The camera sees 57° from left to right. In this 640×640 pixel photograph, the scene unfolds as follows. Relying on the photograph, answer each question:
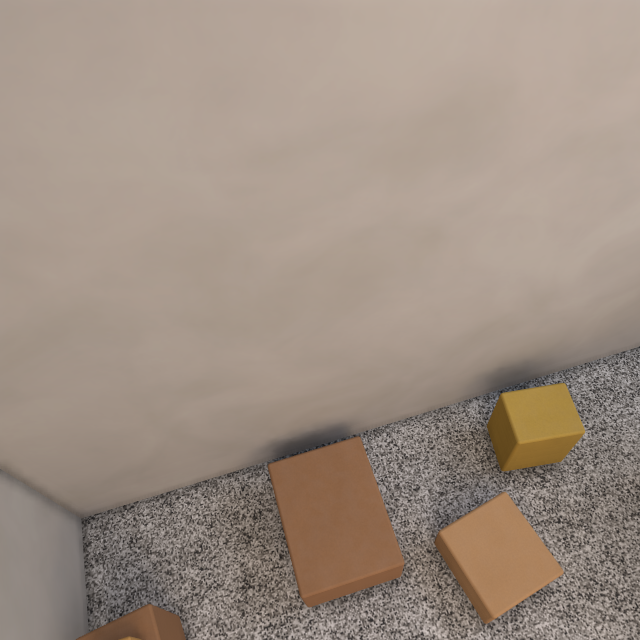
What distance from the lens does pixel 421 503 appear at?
6.613 ft

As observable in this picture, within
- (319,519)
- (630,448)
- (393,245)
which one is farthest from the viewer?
(630,448)

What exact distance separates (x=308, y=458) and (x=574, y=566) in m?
0.918

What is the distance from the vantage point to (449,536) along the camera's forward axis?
1.800 meters

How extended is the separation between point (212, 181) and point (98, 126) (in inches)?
8.22

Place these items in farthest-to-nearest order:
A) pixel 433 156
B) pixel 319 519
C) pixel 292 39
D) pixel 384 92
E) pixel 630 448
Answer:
pixel 630 448 > pixel 319 519 > pixel 433 156 > pixel 384 92 > pixel 292 39

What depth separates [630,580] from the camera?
1.843 meters

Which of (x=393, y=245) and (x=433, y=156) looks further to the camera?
(x=393, y=245)

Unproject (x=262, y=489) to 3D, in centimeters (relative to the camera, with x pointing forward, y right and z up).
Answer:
(208.0, -20.4, -60.2)

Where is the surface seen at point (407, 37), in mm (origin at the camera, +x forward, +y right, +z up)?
(894, 134, 432)

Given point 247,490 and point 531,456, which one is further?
point 247,490

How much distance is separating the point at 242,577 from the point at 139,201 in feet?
4.596

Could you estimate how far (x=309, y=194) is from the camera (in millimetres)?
1104

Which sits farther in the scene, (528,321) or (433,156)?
(528,321)

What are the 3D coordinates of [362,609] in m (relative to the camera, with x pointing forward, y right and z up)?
(1.852, 0.134, -0.916)

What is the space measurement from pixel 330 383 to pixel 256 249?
693 millimetres

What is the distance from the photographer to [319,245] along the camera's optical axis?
1.233m

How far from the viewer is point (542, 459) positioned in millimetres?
1993

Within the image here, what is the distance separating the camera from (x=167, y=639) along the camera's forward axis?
5.387 ft

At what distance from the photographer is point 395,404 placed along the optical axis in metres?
2.050

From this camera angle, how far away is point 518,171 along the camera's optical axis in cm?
122.4

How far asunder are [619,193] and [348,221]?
69.2 centimetres

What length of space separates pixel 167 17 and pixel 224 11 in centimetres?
7.6
